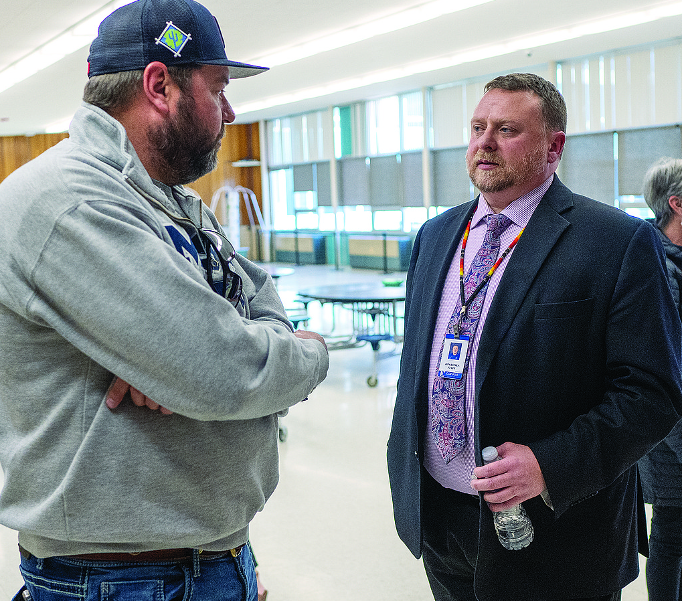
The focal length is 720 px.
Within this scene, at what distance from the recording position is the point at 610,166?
1235 centimetres

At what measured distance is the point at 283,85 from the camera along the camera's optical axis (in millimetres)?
14592

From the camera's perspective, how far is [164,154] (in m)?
1.21

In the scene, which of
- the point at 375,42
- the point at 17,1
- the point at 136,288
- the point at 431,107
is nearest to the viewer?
the point at 136,288

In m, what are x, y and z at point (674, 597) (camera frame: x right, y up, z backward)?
(1.12, -0.99, -2.42)

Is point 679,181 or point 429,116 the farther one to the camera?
point 429,116

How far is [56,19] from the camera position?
8685mm

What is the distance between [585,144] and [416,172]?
13.9ft

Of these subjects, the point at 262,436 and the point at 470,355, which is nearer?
the point at 262,436

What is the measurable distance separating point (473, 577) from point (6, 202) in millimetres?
1331

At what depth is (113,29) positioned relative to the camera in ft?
3.84

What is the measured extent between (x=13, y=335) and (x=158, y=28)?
0.53 metres

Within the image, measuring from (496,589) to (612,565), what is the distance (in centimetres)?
28

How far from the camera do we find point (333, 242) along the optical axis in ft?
60.9

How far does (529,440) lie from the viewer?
1611 mm

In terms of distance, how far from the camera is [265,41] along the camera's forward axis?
10612 mm

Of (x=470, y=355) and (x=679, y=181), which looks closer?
(x=470, y=355)

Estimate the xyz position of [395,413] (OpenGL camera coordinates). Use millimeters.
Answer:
(148, -309, -1962)

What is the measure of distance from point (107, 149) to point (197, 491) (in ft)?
1.83

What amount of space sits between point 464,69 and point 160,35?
41.8 feet

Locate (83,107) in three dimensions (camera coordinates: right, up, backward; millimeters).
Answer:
(-428, 322, -1193)

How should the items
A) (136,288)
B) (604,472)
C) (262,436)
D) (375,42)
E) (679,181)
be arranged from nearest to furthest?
(136,288) → (262,436) → (604,472) → (679,181) → (375,42)

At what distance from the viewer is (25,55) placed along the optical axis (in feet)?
34.9
